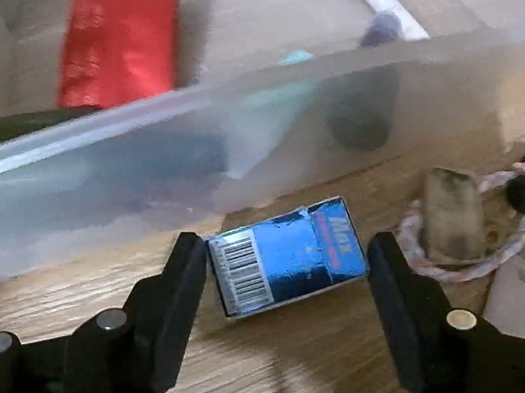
How wide does the hand have to open to take the small blue box? Roughly is fine. Roughly 27 millimetres
farther from camera: the small blue box or the red packet? The red packet
Between the small blue box at column 271, row 263 and the red packet at column 119, row 45, what's the distance? Roughly is fine. Roughly 118 millimetres
Please tell me how long the small blue box is. Roughly is fine. Roughly 45 millimetres
